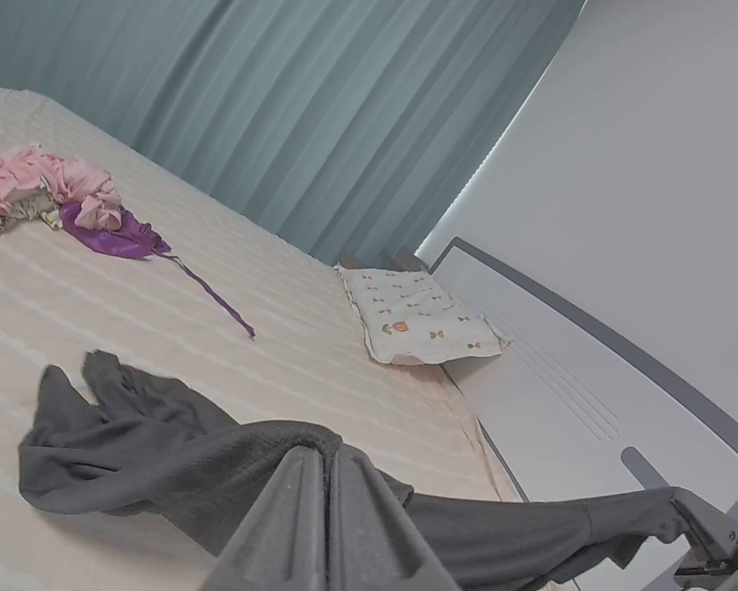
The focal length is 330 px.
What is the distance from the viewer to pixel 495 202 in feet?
4.890

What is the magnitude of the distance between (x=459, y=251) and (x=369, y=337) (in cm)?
72.4

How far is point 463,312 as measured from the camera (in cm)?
111.6

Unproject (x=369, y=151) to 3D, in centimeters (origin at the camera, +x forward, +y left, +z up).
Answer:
(163.8, -1.6, 74.9)

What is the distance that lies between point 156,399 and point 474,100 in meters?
1.957

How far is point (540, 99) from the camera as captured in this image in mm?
1534

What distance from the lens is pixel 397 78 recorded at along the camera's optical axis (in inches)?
59.37

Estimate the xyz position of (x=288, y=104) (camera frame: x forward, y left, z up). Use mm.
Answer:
(1451, 381, 945)

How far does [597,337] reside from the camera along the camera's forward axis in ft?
2.529

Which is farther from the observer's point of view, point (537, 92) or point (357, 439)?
point (537, 92)

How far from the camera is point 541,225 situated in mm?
1161

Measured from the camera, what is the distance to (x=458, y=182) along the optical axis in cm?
180.8

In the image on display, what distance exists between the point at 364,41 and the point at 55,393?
1.826 metres

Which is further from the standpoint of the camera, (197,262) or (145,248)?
(197,262)

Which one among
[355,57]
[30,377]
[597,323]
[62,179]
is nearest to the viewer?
[30,377]

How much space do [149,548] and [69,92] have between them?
2.091 meters

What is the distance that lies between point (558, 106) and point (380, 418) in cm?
163.3

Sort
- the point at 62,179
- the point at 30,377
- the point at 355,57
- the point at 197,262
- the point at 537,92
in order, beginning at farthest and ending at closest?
1. the point at 537,92
2. the point at 355,57
3. the point at 197,262
4. the point at 62,179
5. the point at 30,377

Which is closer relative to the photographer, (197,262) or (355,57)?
(197,262)

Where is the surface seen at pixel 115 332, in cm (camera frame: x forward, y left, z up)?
(38.2, 35.2, -5.6)

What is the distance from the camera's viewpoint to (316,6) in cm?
127.2

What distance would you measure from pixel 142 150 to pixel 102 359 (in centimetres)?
158.8

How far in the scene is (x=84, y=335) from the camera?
13.16 inches
